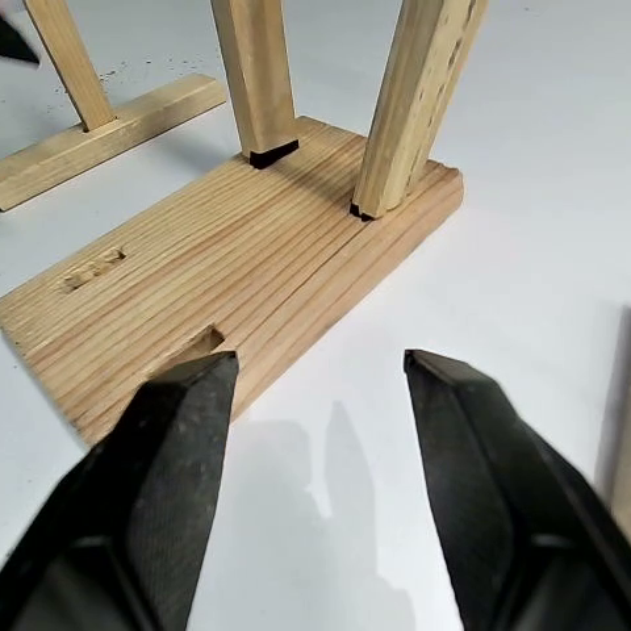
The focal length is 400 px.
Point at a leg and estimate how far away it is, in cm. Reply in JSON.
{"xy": [250, 25], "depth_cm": 19.9}
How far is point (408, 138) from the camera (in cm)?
17.4
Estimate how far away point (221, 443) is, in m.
0.091
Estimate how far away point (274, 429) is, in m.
0.175
